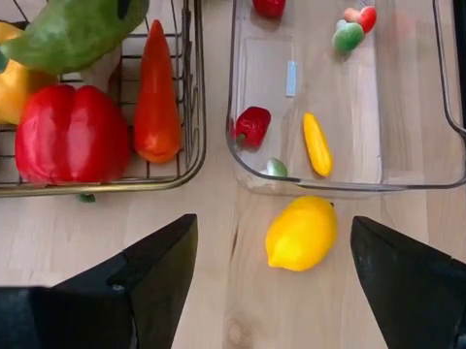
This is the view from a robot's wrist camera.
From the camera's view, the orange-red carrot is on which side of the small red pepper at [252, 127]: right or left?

left

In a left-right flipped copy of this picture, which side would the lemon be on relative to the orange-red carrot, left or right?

left

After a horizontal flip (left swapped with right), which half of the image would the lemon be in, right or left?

left

